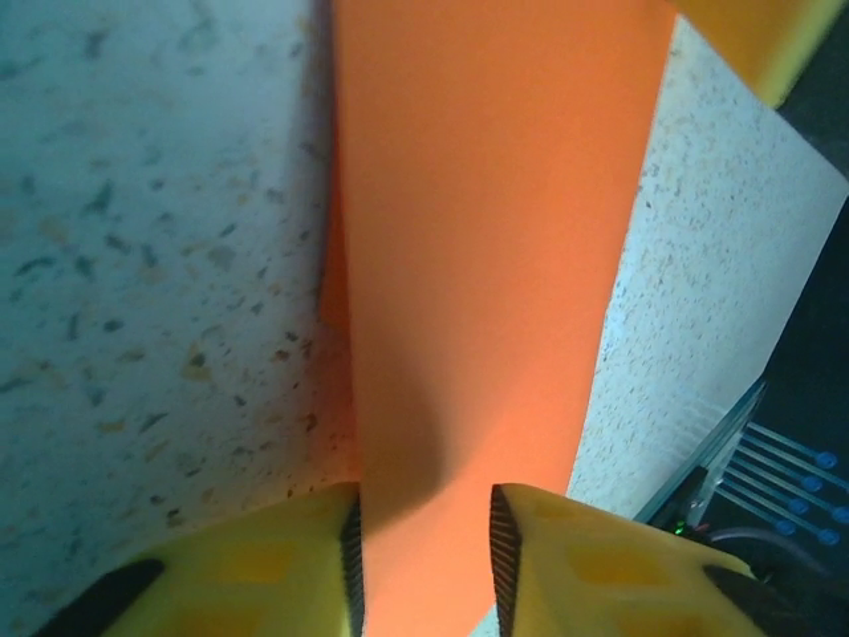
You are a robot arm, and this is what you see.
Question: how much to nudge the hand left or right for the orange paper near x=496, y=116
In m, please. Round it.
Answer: right: 0.01 m

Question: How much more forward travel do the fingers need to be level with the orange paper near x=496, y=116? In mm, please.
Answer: 25 mm

